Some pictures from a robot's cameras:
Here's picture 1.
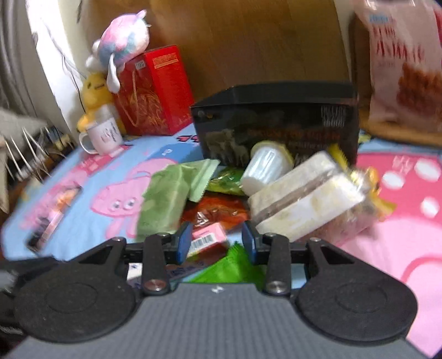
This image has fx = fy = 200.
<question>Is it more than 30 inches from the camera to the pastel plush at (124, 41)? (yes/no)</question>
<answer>no</answer>
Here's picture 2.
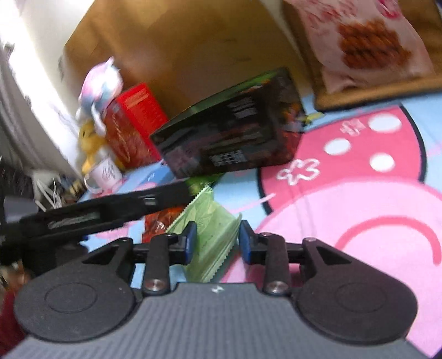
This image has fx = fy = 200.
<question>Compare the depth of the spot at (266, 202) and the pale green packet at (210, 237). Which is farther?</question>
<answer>the spot at (266, 202)</answer>
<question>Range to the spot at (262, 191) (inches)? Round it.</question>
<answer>8 inches</answer>
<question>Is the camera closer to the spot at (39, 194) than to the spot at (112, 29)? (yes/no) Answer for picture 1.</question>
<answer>no</answer>
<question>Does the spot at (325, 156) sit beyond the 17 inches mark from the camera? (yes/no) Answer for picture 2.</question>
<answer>no</answer>
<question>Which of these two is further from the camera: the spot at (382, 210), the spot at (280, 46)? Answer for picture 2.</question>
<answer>the spot at (280, 46)</answer>
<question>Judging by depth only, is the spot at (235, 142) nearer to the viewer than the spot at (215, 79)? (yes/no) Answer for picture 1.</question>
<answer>yes</answer>
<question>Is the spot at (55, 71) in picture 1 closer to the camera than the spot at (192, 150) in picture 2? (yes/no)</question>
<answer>no</answer>
